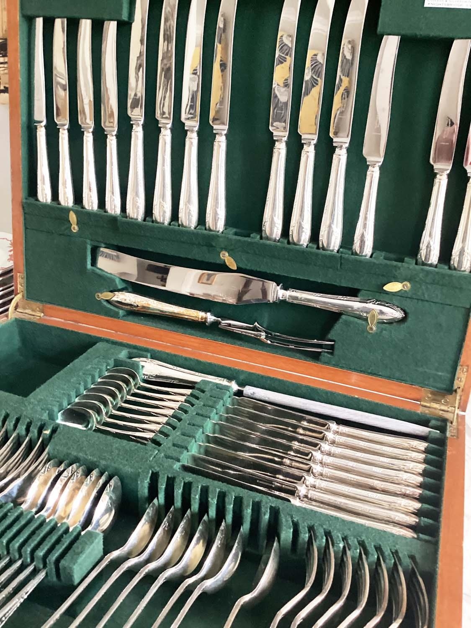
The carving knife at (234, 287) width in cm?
3.2 cm
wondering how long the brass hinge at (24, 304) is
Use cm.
5.4 cm
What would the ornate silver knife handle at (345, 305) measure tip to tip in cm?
12.6 cm
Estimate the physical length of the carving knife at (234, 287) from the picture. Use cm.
31.9 cm
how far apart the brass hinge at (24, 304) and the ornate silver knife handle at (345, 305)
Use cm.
37.2 cm
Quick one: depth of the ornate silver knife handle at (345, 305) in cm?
78.6 cm
